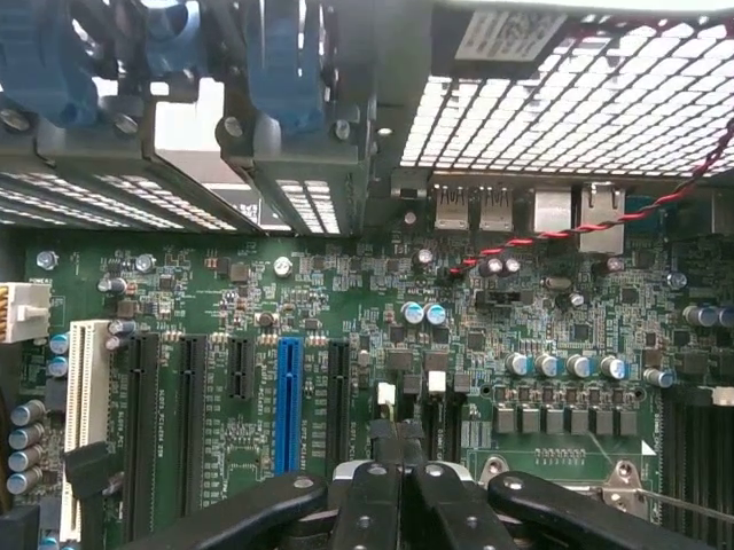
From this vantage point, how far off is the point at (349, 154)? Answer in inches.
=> 3.4 in
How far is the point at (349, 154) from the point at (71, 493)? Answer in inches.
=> 7.0 in
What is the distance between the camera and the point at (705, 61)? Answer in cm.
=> 8.2 cm
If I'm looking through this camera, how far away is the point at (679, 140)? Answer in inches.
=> 4.9 in
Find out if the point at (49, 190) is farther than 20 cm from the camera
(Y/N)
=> N
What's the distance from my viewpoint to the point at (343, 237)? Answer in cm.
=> 19.4 cm
